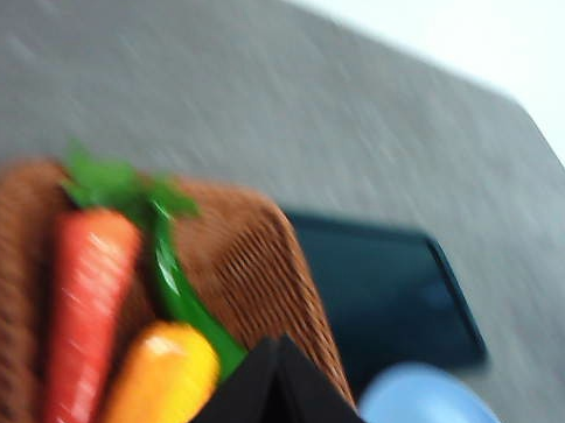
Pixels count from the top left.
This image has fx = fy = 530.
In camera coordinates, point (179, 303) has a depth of 32.2 cm.
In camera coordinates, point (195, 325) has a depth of 31.8 cm.
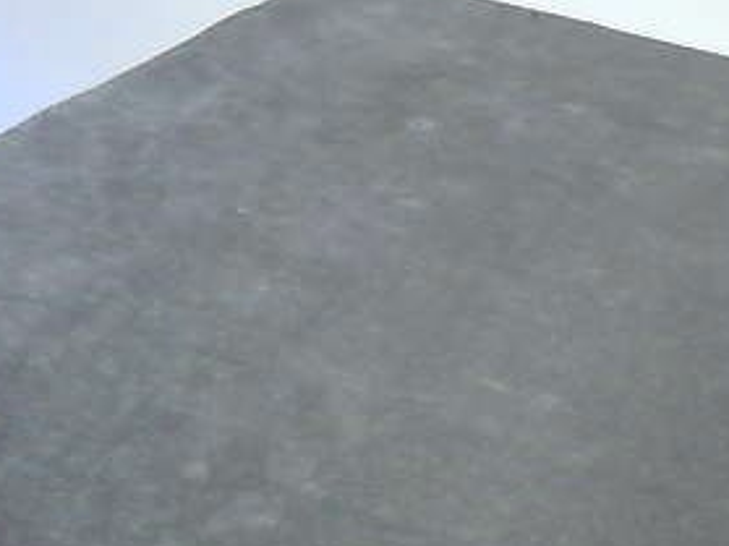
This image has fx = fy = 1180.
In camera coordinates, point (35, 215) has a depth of 46.1 cm.
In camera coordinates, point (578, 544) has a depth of 32.3 cm.
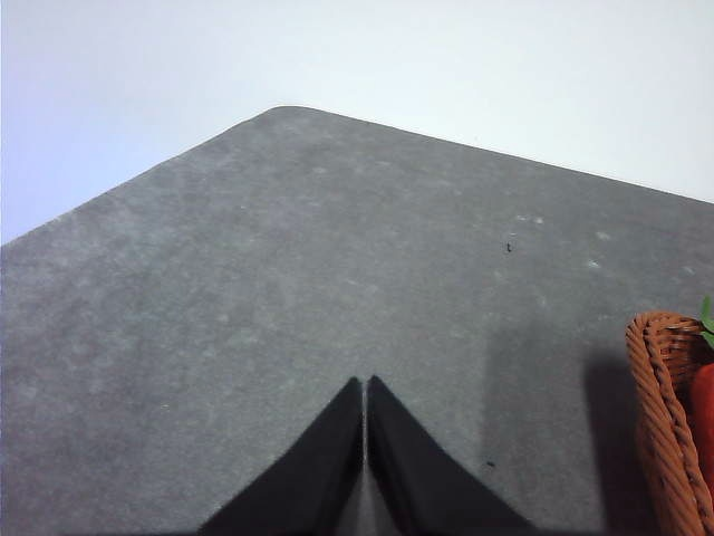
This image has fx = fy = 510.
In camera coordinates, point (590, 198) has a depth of 63.6 cm.
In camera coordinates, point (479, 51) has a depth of 67.5 cm.
